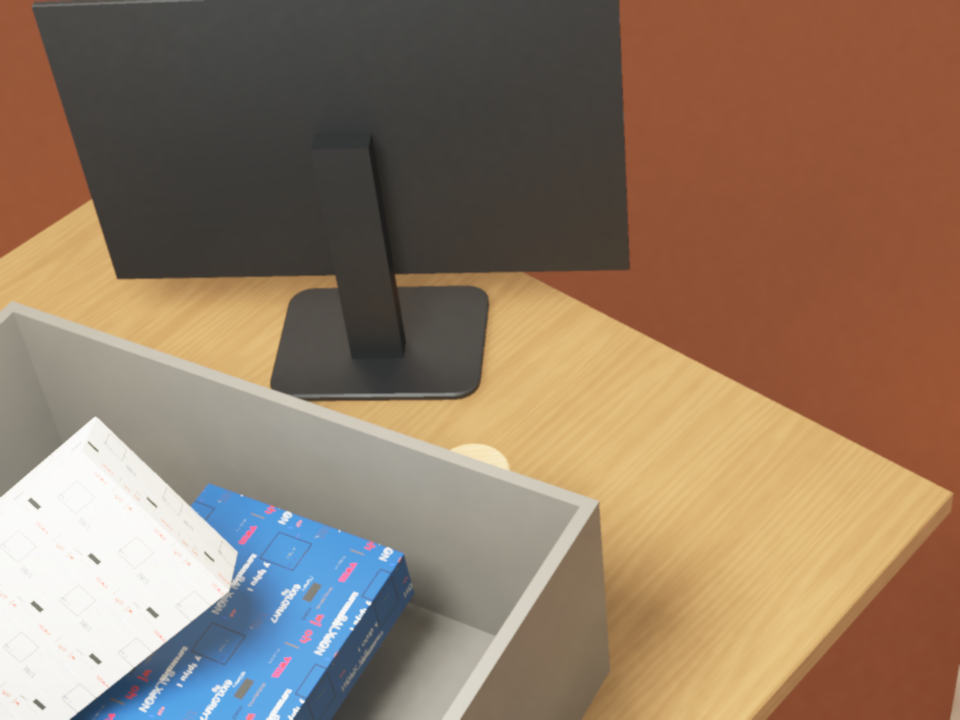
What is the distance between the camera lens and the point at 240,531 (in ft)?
4.751

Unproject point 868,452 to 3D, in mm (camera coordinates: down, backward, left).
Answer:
(89, -1627, -372)

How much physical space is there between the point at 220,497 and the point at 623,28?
2277mm

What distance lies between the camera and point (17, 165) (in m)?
3.382

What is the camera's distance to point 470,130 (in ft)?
5.226

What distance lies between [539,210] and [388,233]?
0.154 meters

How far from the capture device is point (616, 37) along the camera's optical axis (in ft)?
4.955

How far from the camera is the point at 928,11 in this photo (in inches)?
137.12

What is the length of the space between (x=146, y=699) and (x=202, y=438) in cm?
27.7

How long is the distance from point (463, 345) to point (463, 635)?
0.371m

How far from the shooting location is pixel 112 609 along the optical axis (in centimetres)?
127.6

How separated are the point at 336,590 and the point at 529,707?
19.2cm

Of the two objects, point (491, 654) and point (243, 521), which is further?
point (243, 521)

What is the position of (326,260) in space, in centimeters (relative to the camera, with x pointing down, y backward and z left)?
(-10.1, -171.9, 15.5)

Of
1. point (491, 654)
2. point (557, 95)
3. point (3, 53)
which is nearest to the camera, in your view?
point (491, 654)

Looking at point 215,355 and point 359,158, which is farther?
point 215,355

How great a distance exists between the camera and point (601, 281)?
9.733ft

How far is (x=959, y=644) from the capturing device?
2.347 metres

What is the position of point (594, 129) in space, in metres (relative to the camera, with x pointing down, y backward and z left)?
(-0.214, -1.581, -0.107)

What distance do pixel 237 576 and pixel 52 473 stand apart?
23.2 centimetres

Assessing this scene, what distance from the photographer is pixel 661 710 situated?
1437 millimetres

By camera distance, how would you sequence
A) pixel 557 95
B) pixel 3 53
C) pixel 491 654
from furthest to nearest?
1. pixel 3 53
2. pixel 557 95
3. pixel 491 654

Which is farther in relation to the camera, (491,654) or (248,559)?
(248,559)
